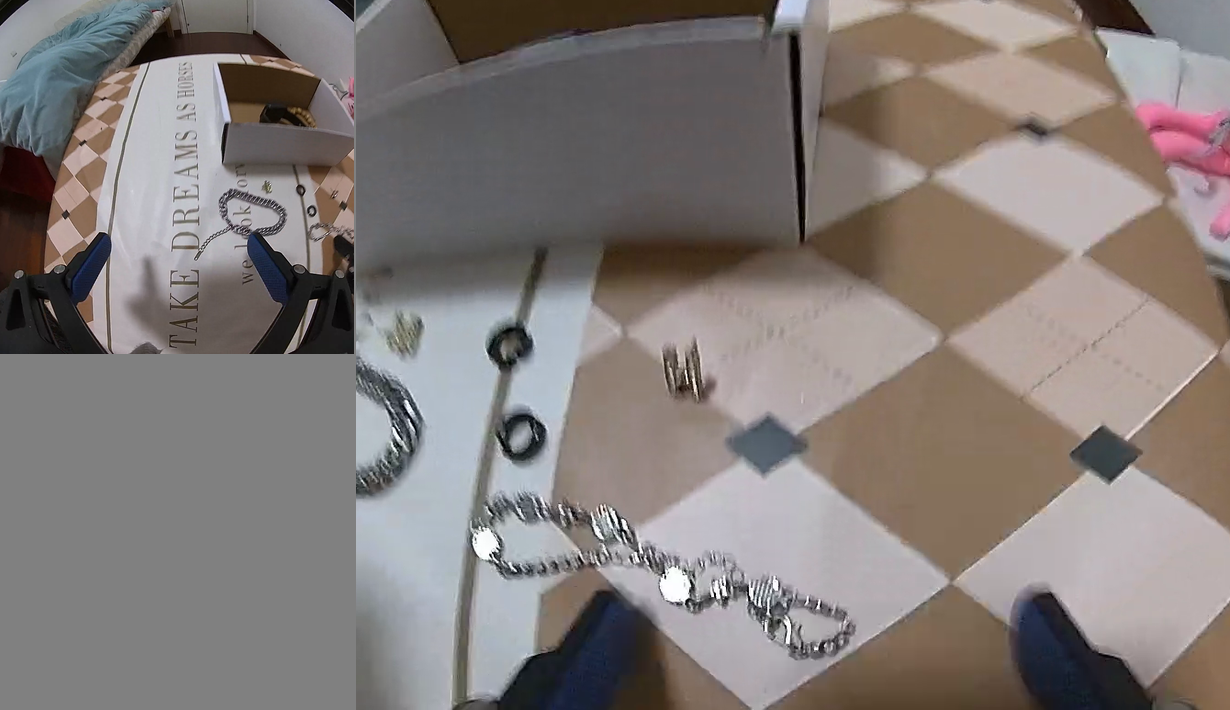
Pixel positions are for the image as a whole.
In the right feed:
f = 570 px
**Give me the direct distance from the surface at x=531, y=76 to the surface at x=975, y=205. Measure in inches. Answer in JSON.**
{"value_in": 5.0}

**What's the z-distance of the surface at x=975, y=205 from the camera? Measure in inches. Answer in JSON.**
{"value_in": 6.4}

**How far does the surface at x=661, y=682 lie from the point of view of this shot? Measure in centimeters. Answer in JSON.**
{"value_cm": 10.6}

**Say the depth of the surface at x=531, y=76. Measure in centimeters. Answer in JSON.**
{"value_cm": 10.4}

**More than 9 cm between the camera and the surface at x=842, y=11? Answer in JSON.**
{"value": true}

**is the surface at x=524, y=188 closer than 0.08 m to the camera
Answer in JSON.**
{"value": false}

